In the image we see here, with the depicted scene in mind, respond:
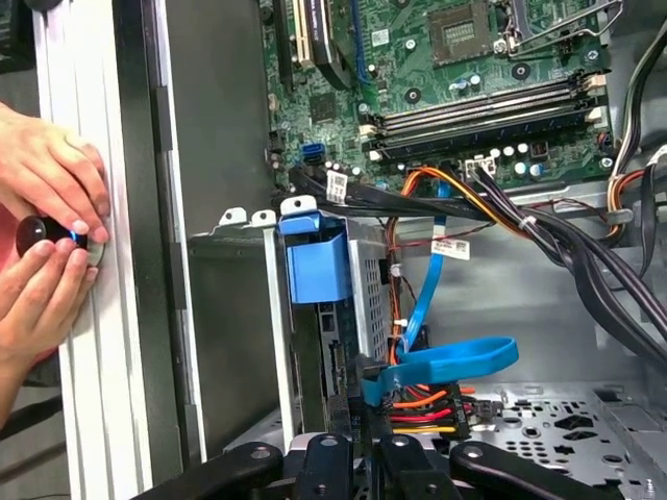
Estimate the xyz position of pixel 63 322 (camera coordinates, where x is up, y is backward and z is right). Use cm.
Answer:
(-7.0, -42.1, -27.5)

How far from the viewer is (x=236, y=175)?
0.273 meters

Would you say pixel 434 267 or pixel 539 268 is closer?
pixel 434 267

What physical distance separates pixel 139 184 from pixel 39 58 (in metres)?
0.410

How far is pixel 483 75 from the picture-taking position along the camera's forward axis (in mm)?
295

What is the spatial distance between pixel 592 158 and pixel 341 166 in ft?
0.570

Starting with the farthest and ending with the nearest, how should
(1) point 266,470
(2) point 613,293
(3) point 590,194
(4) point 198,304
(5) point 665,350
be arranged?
1. (3) point 590,194
2. (4) point 198,304
3. (2) point 613,293
4. (5) point 665,350
5. (1) point 266,470

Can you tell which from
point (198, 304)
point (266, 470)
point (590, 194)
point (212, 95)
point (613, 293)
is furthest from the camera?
point (590, 194)

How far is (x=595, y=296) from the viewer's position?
185 mm

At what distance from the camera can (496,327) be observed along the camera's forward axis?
0.307 metres

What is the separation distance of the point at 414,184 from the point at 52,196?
34.2 cm

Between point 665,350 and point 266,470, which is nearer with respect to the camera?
point 266,470

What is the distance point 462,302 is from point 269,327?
0.485 feet

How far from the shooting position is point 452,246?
0.259 meters

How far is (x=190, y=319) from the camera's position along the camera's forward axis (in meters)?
0.194

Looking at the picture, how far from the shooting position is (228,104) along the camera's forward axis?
0.277 m

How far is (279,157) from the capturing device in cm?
33.8

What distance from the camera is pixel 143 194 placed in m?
0.195

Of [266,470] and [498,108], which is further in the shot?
[498,108]

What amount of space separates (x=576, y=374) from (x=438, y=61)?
247 mm

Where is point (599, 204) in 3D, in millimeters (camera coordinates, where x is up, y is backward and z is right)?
(33, -274, 180)

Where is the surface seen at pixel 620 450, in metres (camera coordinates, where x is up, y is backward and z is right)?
(-0.099, -0.207, 0.146)

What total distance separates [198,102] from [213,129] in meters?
0.019
